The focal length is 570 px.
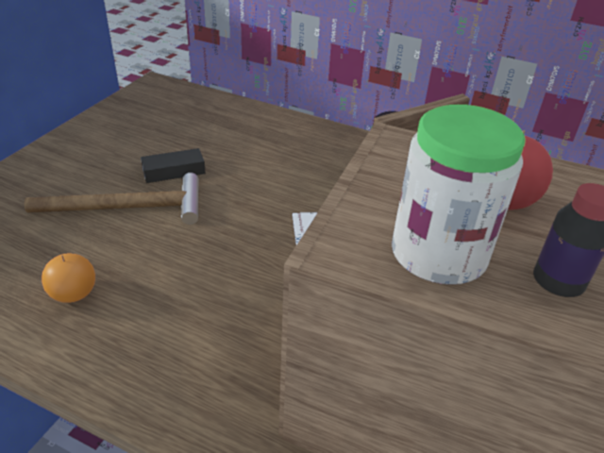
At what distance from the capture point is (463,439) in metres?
0.525

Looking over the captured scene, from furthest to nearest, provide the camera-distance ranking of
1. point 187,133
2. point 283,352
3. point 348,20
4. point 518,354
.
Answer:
point 348,20, point 187,133, point 283,352, point 518,354

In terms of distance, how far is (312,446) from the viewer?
0.637 m

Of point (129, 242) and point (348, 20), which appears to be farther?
point (348, 20)

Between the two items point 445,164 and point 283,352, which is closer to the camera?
point 445,164

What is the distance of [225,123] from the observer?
119.5cm

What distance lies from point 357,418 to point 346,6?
3.126 ft

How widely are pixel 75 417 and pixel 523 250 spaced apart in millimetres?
533

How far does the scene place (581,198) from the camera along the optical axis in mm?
426

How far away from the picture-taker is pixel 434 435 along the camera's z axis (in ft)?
1.767

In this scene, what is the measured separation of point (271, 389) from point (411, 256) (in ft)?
1.052

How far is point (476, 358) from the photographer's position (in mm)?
457

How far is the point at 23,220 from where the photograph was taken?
929mm

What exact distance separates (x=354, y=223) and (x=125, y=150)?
2.300ft

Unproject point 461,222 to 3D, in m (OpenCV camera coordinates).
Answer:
(0.118, -0.003, 0.426)

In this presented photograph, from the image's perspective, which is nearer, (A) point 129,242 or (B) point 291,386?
(B) point 291,386

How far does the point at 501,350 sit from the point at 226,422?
14.01 inches

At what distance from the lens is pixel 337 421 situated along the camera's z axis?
0.588m

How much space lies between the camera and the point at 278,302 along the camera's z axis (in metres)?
0.815

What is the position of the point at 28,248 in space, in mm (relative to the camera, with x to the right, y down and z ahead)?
(-419, 34, 878)

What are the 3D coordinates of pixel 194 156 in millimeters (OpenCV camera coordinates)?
(-195, -128, 1043)

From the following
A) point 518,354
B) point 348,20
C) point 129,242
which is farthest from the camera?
point 348,20

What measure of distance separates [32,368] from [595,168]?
2.303 ft
